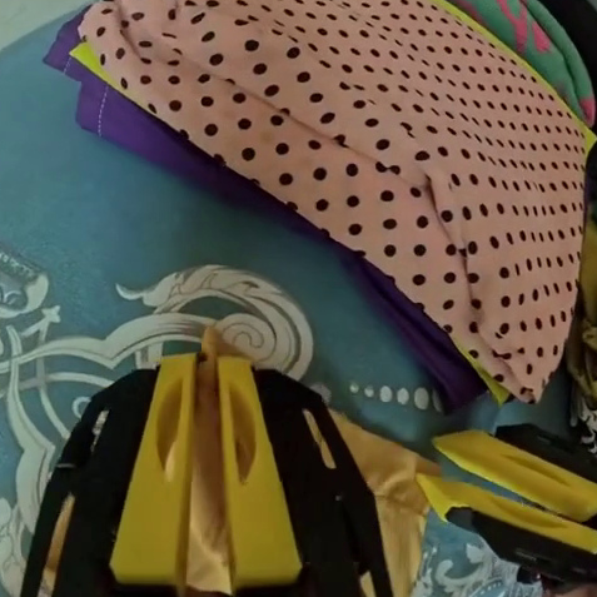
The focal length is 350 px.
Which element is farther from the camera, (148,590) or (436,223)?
(436,223)

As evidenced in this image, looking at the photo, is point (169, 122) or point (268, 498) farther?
point (169, 122)

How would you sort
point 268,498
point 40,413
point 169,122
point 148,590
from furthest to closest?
point 169,122 → point 40,413 → point 268,498 → point 148,590

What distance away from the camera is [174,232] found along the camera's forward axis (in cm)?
22.2

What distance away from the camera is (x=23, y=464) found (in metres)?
0.136

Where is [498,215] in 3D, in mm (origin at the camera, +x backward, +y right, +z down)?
(-208, 126, -55)

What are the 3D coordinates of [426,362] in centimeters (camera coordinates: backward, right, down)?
(-25.0, 9.4, 4.2)

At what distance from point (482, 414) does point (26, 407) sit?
347 mm

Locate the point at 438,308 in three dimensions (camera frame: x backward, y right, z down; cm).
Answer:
(-22.3, 9.0, 0.4)

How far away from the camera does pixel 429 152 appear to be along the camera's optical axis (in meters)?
0.199

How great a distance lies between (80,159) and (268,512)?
25.7 cm

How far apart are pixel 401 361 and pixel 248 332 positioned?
0.393 feet

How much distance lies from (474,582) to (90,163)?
0.464m

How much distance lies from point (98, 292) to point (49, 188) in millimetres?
90

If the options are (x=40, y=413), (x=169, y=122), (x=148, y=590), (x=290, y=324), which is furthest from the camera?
(x=290, y=324)

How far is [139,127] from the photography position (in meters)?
0.206

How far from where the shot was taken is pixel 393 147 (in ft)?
0.642

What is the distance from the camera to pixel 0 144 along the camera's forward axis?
0.194 m

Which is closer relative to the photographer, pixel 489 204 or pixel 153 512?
pixel 153 512

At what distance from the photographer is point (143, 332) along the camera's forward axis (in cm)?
19.2

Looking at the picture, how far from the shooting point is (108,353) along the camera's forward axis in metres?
0.179

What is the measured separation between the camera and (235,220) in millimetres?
244

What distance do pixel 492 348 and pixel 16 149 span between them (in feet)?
1.157
